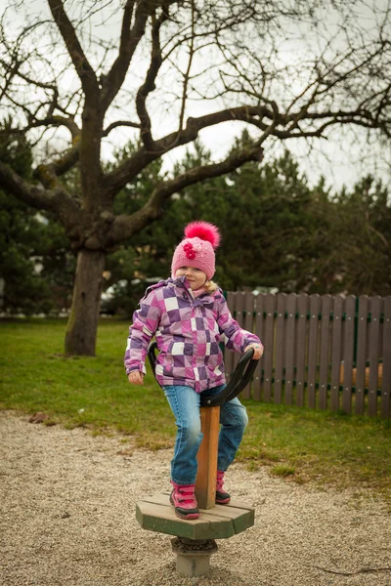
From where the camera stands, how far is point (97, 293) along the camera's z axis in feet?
45.5

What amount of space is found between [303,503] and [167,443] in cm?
222

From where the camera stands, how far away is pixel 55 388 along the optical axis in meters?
10.6

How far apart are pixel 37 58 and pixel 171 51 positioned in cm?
214

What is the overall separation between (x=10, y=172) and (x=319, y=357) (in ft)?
23.1

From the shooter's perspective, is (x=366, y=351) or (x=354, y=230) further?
(x=354, y=230)

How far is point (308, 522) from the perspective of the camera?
4.90m

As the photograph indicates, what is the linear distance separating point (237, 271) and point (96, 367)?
13245mm

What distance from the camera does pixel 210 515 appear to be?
3717mm

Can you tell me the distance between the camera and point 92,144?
1352cm

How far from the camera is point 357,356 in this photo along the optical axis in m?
9.34

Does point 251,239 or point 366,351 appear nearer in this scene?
point 366,351

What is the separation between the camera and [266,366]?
10.4 metres

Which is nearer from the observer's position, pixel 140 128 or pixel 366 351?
pixel 366 351

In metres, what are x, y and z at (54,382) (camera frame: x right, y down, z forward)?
(-2.29, 1.45, 11.23)

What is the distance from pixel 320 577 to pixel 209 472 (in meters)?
0.88

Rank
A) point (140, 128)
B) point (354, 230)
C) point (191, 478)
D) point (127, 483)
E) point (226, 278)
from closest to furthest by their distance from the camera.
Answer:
point (191, 478) < point (127, 483) < point (140, 128) < point (354, 230) < point (226, 278)

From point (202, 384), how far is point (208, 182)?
77.2ft

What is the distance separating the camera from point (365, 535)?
4605 millimetres

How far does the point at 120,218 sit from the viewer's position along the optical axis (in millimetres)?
13789

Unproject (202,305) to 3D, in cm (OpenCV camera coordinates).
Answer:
(4, 7, 392)

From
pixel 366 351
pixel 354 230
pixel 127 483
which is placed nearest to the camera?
pixel 127 483

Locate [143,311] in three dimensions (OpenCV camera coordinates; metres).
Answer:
(-0.29, 0.10, 3.82)
